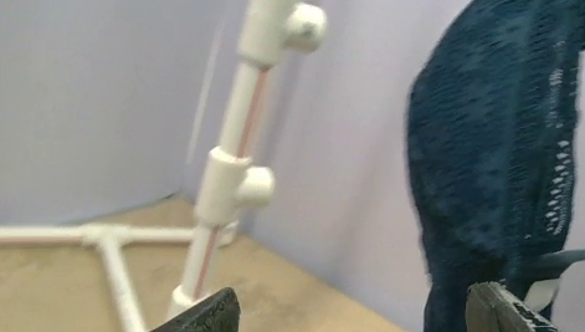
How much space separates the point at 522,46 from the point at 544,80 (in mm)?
15

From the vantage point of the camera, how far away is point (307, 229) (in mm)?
1009

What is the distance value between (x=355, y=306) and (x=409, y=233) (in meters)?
0.158

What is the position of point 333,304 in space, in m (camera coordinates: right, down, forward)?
(0.070, 0.234, 0.897)

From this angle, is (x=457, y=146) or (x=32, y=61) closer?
(x=457, y=146)

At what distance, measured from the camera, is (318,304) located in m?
0.885

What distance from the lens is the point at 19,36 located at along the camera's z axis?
761mm

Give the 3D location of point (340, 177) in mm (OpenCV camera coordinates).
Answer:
(88, 21, 952)

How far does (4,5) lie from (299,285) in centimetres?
56.9

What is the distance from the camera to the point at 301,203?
3.304 feet

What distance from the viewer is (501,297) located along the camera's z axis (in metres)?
0.127

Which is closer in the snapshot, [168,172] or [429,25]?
[429,25]

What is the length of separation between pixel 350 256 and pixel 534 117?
805 mm

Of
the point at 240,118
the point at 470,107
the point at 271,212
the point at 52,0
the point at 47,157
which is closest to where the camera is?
the point at 470,107

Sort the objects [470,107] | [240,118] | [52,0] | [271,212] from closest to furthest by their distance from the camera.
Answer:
[470,107]
[240,118]
[52,0]
[271,212]

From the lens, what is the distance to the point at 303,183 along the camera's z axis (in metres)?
0.998

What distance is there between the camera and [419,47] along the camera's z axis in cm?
83.7

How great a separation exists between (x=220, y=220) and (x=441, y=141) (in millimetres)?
317

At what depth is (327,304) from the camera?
0.891 meters

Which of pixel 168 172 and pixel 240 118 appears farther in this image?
pixel 168 172

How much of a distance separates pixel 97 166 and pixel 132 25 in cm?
23.8

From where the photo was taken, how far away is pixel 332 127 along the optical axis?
3.108 ft

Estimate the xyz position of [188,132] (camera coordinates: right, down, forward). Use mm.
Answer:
(-199, -63, 1111)
